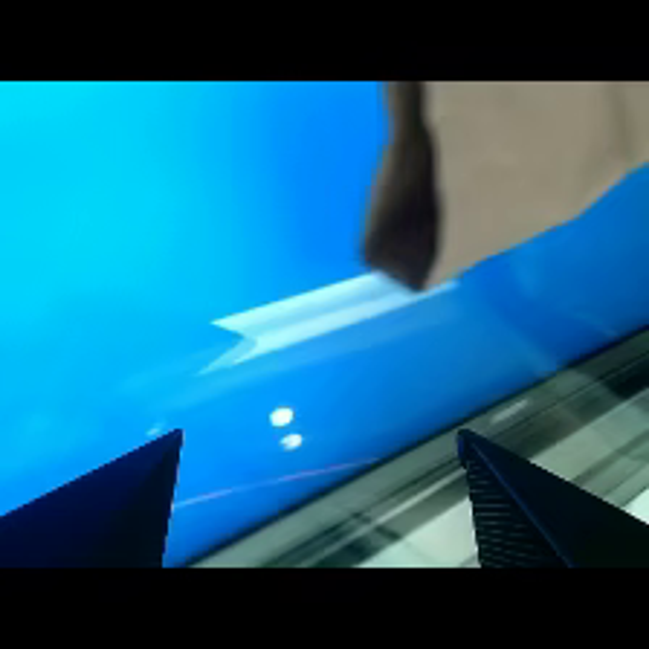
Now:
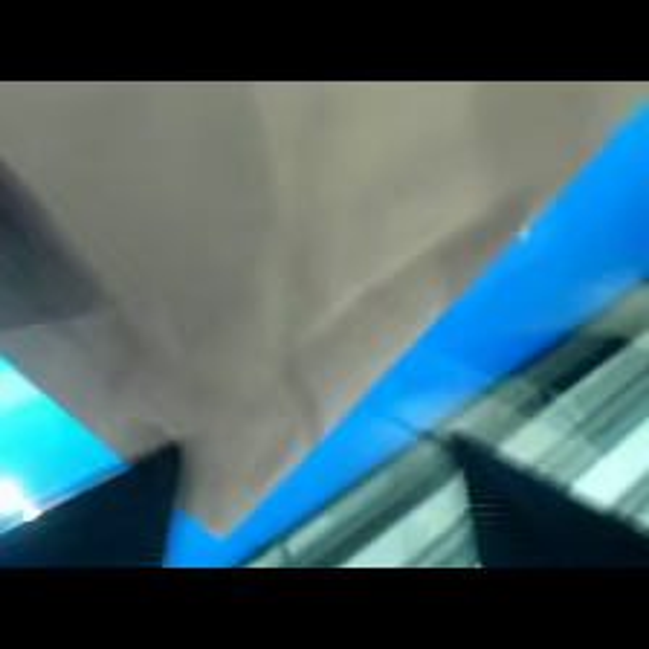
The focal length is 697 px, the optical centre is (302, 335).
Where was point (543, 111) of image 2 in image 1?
out of view
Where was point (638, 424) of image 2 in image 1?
out of view
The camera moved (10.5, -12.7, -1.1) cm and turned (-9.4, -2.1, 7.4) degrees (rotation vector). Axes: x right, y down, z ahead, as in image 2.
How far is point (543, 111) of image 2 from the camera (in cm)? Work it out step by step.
Match in image 1: out of view, so can't triangulate
Estimated depth ~ 28.9 cm
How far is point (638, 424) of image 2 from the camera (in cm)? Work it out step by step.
Match in image 1: out of view, so can't triangulate
Estimated depth ~ 40.9 cm
